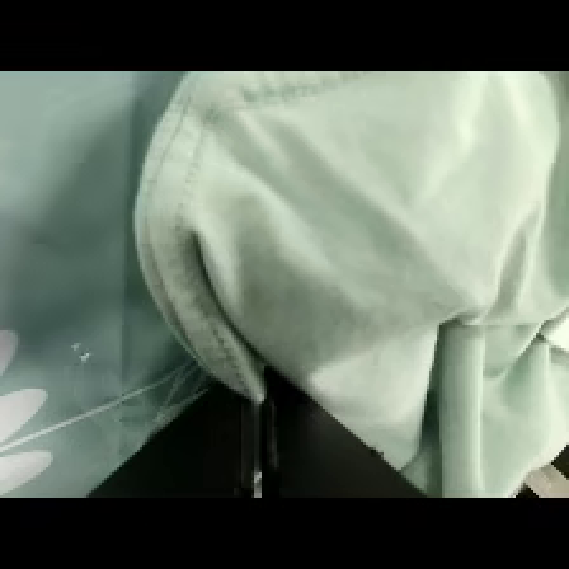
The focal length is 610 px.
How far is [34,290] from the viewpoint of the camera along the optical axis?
13.8 centimetres

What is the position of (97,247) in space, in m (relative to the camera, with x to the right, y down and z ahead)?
(-0.039, -0.011, 0.144)

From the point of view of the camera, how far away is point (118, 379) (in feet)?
0.55

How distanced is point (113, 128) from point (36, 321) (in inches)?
1.89

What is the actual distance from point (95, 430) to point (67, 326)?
0.04 metres

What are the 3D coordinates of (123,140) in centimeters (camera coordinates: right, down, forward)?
(-3.2, -3.4, 13.6)

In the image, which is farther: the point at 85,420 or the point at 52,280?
the point at 85,420

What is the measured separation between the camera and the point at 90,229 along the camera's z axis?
0.14m

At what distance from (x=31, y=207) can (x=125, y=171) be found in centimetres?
2.3

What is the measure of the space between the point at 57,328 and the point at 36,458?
40 mm

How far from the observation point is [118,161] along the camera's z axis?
13.7 centimetres

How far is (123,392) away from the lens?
0.17 metres

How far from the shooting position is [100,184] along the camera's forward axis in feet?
0.45

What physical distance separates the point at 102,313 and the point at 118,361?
1.8cm

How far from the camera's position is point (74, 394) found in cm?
16.0

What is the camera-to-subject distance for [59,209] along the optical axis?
0.438 feet

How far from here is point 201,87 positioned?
5.54 inches

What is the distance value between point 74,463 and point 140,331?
0.143 feet

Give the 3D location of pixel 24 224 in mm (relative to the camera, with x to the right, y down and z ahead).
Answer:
(-51, -15, 130)
